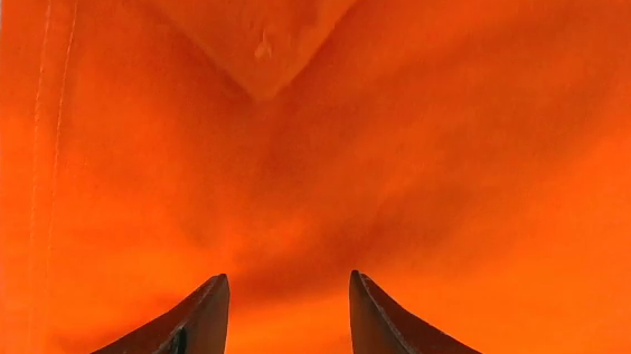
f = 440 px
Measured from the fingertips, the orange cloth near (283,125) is 2 inches away.
